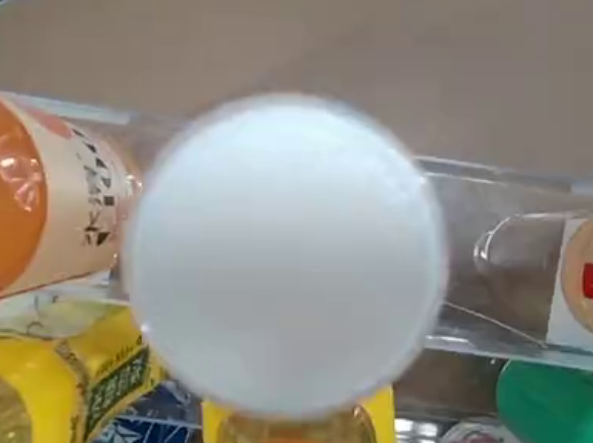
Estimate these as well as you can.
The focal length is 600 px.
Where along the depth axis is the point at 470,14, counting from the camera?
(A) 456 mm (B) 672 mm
(A) 456 mm

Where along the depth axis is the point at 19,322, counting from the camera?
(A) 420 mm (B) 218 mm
(B) 218 mm

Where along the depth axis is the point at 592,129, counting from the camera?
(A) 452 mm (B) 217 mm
(A) 452 mm

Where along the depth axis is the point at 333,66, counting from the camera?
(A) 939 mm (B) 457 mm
(B) 457 mm

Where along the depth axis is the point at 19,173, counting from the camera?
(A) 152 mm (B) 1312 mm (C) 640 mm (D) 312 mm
(A) 152 mm

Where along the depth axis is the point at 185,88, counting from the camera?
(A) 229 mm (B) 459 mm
(B) 459 mm

